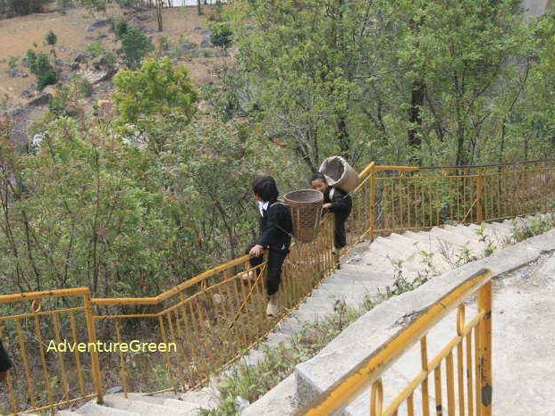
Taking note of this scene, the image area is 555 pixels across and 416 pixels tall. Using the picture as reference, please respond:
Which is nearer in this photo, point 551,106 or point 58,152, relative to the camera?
point 58,152

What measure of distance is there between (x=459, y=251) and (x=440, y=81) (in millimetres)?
7324

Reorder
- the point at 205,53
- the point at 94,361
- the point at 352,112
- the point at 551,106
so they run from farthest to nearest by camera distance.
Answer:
the point at 205,53 → the point at 352,112 → the point at 551,106 → the point at 94,361

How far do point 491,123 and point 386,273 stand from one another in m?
10.5

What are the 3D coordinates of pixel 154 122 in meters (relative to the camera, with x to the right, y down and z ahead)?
(-2.30, -1.59, 9.59)

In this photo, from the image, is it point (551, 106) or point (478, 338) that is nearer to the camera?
point (478, 338)

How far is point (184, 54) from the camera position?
67.2 metres

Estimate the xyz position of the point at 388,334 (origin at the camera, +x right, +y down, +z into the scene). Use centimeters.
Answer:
(79, 90, 367)

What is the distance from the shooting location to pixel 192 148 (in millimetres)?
7353

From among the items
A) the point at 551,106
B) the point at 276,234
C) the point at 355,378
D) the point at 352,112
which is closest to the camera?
the point at 355,378

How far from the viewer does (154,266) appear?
25.3 feet

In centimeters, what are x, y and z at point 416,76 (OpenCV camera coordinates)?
(345, -328, 1285)

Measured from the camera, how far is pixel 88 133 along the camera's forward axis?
21.5 ft

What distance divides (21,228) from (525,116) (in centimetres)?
788

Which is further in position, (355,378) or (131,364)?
(131,364)

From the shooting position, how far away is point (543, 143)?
12456 mm

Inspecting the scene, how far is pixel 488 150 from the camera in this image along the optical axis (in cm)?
1583

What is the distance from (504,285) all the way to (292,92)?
869 cm

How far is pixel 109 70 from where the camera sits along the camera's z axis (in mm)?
66574

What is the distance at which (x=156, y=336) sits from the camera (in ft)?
24.8

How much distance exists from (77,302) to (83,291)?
10.4 feet

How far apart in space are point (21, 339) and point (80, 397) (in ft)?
2.51

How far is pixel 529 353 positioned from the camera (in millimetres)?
3411
